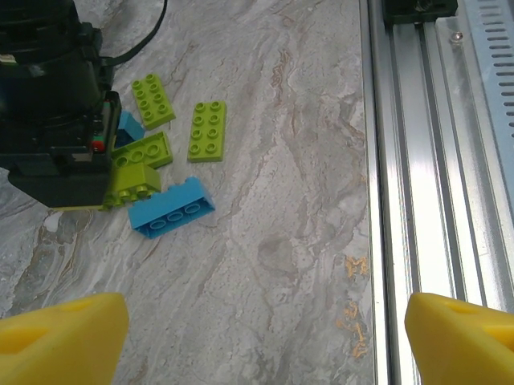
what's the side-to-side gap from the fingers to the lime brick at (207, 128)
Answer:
0.055 metres left.
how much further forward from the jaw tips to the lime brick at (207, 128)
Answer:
0.231 metres.
